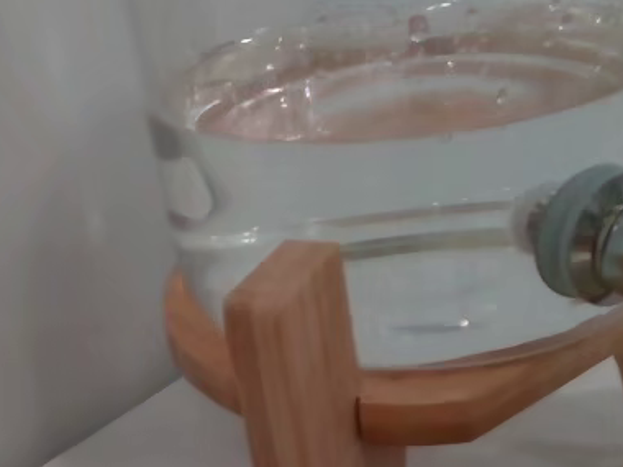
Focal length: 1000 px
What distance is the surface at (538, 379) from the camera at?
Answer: 0.243 m
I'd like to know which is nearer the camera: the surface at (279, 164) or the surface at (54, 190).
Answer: The surface at (279, 164)
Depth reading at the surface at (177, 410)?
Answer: 0.429 m
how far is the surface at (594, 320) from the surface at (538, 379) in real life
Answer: 0.021 m
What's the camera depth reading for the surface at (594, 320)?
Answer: 0.248 m
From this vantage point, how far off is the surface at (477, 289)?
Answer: 0.236 m
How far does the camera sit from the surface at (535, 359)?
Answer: 0.244 m
